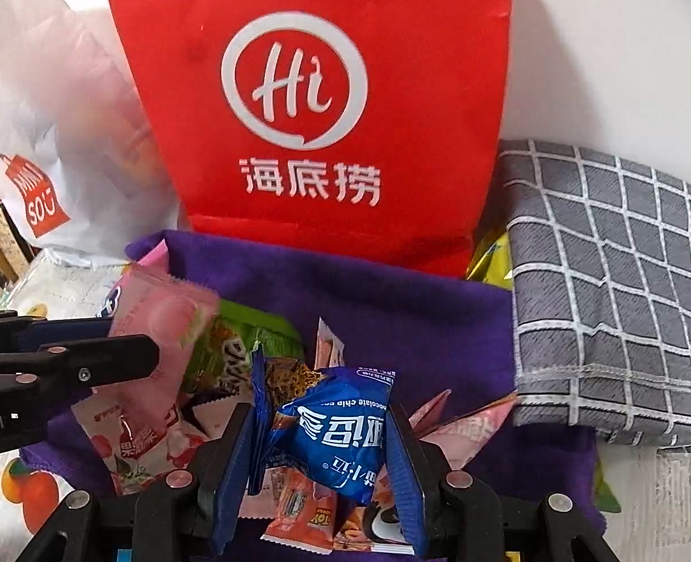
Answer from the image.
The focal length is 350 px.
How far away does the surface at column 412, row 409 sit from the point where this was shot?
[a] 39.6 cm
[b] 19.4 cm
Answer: b
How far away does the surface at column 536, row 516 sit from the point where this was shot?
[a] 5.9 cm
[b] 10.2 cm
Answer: a
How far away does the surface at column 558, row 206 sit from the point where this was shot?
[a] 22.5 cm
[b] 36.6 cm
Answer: a
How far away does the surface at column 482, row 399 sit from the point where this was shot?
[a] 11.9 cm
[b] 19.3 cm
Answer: b
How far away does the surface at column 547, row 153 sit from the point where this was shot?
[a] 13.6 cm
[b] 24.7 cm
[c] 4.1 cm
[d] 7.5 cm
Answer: b
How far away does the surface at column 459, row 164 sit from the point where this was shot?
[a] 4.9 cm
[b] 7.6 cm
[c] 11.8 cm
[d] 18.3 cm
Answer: d
